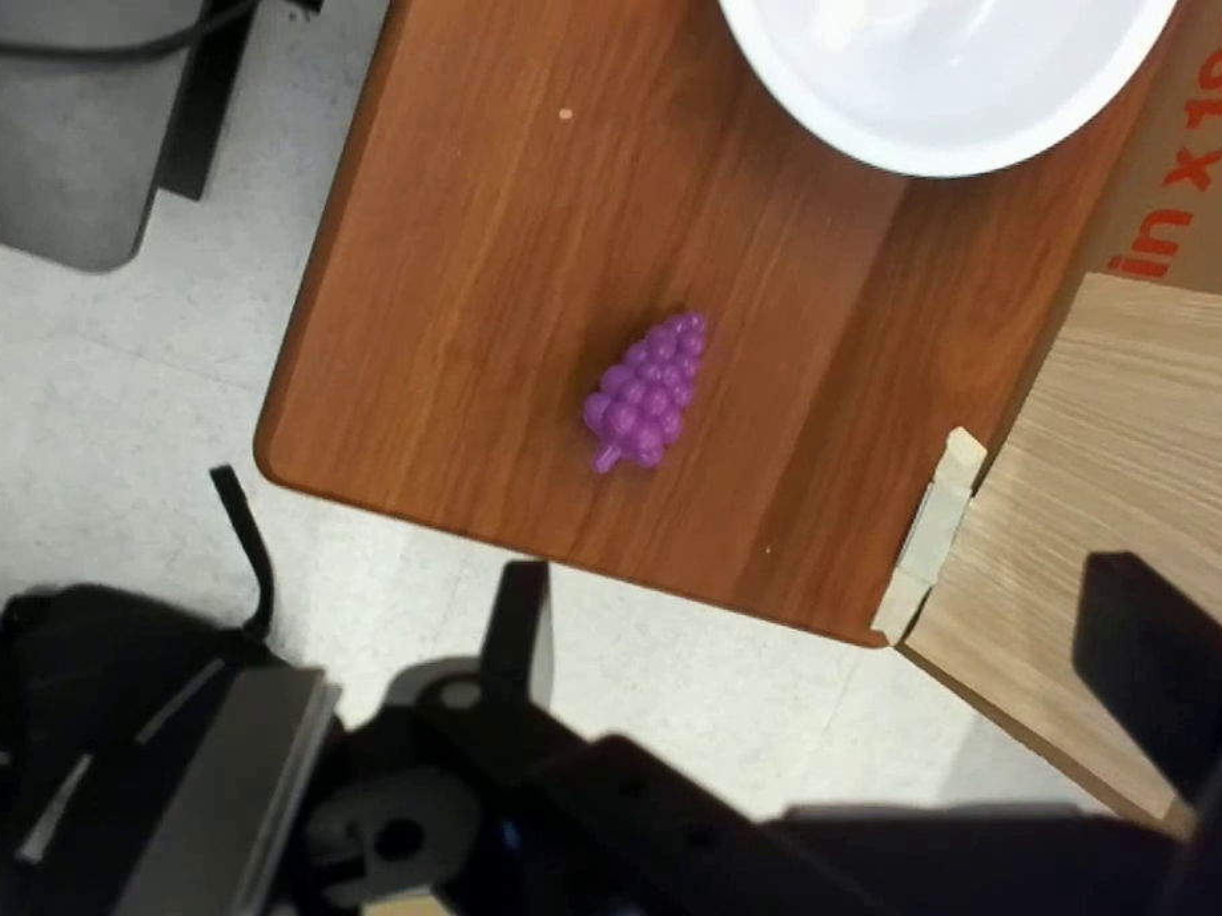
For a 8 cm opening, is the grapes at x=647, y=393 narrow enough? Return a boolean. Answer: True
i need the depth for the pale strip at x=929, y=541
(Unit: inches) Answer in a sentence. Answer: Seen from the camera, the pale strip at x=929, y=541 lies at a depth of 20.5 in.
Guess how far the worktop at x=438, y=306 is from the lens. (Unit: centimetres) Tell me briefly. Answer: The worktop at x=438, y=306 sits 41.9 cm from the camera.
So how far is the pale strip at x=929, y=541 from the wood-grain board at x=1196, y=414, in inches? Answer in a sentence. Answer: The 3D distance between the pale strip at x=929, y=541 and the wood-grain board at x=1196, y=414 comes to 5.5 in.
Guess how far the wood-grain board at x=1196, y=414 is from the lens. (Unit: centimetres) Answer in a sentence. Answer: The camera is separated from the wood-grain board at x=1196, y=414 by 44.6 cm.
